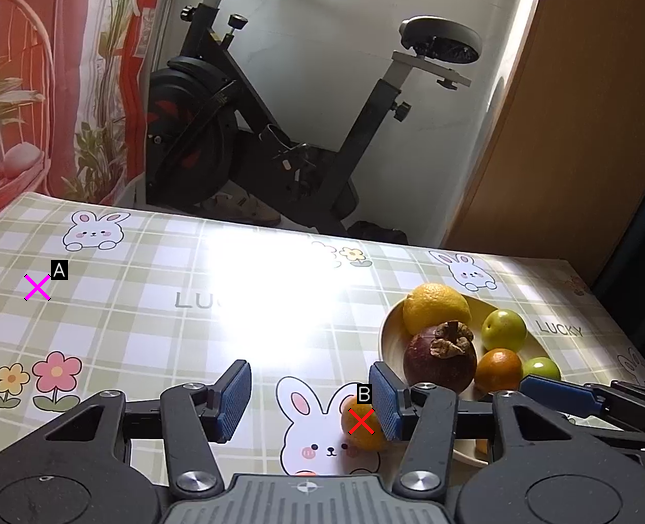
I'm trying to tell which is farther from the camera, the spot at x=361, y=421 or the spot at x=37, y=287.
The spot at x=37, y=287, by depth.
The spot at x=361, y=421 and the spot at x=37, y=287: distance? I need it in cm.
That's roughly 29.9 centimetres.
